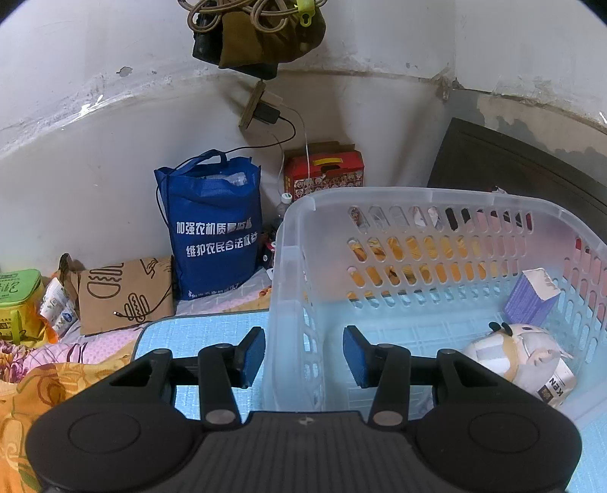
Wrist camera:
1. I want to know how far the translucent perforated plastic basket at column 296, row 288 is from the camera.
It's about 12.9 centimeters away.
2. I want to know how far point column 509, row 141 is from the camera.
It's about 72.4 centimeters away.
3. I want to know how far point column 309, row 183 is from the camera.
It's about 80.6 centimeters away.
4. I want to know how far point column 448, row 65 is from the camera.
It's about 79.3 centimeters away.
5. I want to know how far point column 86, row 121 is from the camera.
It's about 45.6 centimeters away.
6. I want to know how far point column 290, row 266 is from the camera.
It's about 13.9 centimeters away.
